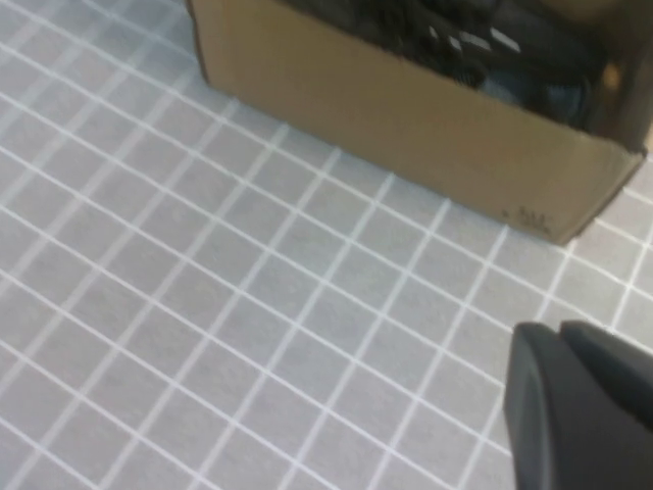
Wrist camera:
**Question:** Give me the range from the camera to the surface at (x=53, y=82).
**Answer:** 51.7cm

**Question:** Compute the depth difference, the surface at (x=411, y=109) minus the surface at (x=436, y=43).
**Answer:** -8.1cm

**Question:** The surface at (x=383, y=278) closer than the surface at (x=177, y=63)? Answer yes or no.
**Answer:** yes

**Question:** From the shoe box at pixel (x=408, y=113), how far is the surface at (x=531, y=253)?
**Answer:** 14.5cm

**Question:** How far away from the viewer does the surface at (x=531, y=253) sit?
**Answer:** 46.6cm

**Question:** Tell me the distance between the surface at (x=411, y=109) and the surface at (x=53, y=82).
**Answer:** 30.5cm

